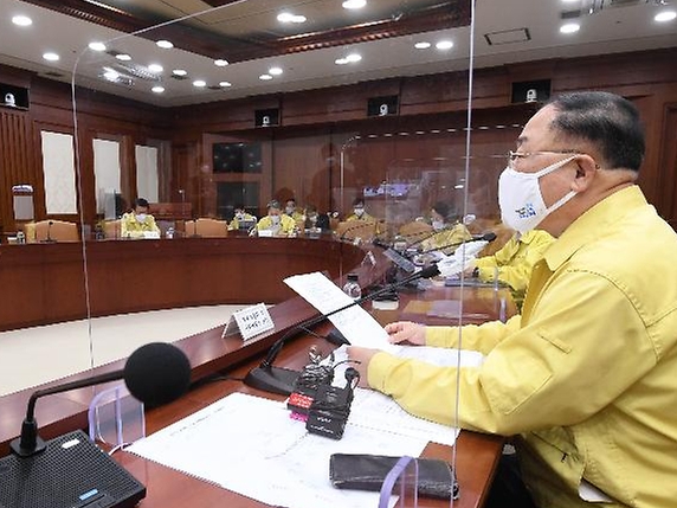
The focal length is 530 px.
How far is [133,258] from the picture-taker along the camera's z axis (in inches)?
212

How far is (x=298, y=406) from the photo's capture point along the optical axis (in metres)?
1.01

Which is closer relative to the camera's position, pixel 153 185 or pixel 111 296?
pixel 153 185

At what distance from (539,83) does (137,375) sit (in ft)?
24.5

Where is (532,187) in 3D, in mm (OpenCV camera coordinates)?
(387, -131, 1103)

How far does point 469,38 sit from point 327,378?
2.40 ft

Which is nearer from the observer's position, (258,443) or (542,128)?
(258,443)

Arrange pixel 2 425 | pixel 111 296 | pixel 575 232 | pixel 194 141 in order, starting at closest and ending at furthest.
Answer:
pixel 2 425, pixel 575 232, pixel 194 141, pixel 111 296

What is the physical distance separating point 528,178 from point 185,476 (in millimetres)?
854

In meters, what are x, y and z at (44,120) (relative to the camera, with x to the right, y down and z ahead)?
(-4.19, -1.90, 7.38)

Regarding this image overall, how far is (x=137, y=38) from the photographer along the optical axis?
2013 mm

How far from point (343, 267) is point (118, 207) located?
248cm

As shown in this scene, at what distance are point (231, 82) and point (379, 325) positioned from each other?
9.15 feet

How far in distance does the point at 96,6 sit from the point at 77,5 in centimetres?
18

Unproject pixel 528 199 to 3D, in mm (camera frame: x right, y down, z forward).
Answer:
(384, -108, 1111)

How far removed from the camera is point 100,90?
93.0 inches

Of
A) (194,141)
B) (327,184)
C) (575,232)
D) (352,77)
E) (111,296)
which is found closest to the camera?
(575,232)

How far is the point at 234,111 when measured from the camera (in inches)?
170

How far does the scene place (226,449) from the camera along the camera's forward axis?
0.88 meters

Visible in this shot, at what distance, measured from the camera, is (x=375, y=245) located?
330 centimetres

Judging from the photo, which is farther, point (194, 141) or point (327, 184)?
point (327, 184)

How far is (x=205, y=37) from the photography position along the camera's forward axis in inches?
95.2

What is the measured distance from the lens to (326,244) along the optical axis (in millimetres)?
4700
